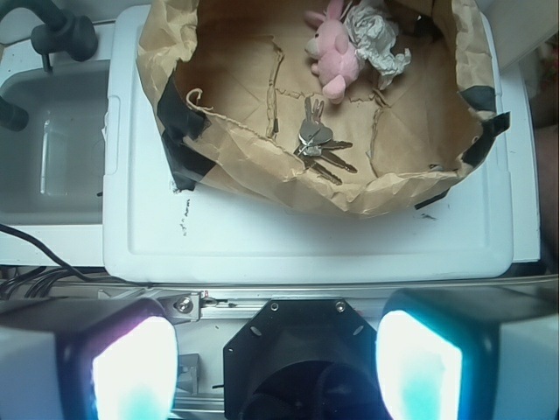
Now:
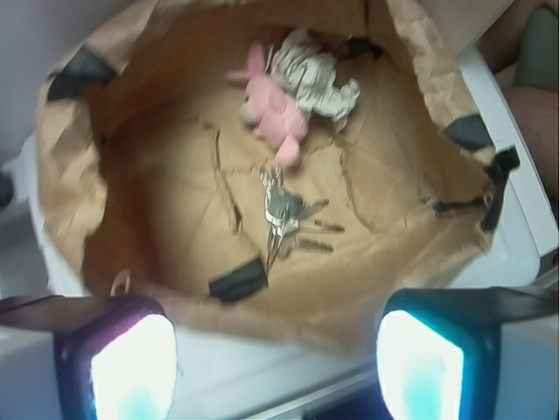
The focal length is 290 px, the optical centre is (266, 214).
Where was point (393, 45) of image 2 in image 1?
[447, 25]
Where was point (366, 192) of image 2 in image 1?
[385, 147]
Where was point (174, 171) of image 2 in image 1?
[236, 75]
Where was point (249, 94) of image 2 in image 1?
[320, 33]
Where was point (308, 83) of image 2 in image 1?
[371, 36]
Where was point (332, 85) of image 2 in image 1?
[390, 49]
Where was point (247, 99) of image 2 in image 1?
[316, 35]
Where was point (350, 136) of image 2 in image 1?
[389, 99]
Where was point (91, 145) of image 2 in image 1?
[195, 10]
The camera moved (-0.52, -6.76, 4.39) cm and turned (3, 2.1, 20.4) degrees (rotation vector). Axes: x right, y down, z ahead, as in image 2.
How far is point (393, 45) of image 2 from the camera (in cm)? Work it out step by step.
In image 1: (447, 25)
Lens distortion: too large to triangulate
Depth ≈ 17.4 cm
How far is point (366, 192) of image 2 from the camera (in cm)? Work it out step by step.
In image 1: (385, 147)
Lens distortion: small
Corrected for the turn = (385, 147) rotated by (-3, -2.1, -20.4) degrees = (344, 129)
Disparity in y = 129 - 192 = -63 px
Pixels from centre = 129 - 214 = -85 px
Depth = (focal length * move down - pixels from centre * move ahead) / disparity = (290 * (-6.76) - (-85) * 4.39) / (-63) = (-1960.4 - (-373.15)) / (-63) = -1587.25 / (-63) = 25.2 cm
